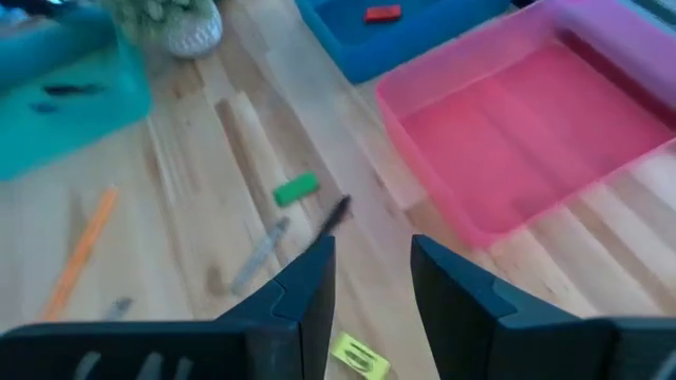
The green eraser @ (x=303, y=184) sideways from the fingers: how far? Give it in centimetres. Best guess: 5.6 cm to the left.
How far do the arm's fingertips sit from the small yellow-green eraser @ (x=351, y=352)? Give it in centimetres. 21.4 cm, roughly.
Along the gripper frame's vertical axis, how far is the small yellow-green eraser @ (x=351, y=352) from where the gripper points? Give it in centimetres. Move the gripper 17.3 cm down.
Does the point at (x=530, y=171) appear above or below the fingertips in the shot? The point at (x=530, y=171) appears above the fingertips in the shot.
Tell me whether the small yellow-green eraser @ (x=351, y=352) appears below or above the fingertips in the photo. In the photo, the small yellow-green eraser @ (x=351, y=352) is below the fingertips.
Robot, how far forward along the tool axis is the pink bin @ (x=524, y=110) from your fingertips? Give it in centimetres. Close to 28.7 cm.
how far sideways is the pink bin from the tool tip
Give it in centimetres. About 18.6 cm to the right.
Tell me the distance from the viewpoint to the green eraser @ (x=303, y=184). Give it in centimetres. It's about 36.7 cm away.
